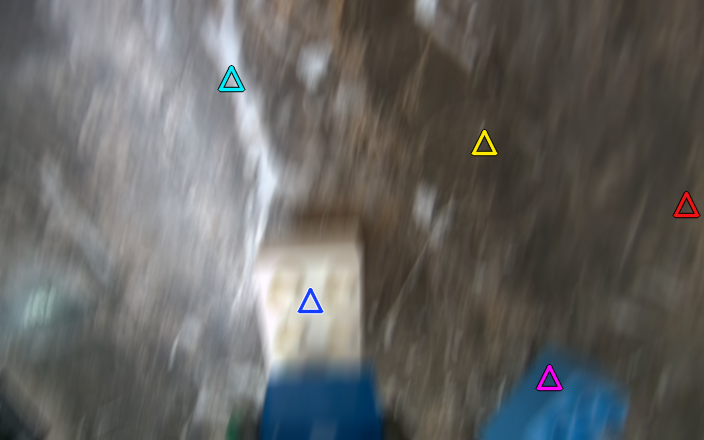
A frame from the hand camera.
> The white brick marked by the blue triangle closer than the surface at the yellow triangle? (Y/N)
Y
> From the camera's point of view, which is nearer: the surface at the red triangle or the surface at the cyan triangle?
The surface at the cyan triangle is in front.
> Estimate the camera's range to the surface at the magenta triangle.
I'd estimate 15.3 cm.
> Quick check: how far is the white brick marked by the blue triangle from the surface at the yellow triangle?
It comes to 8.4 cm.
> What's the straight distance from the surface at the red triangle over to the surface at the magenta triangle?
roughly 8.4 cm
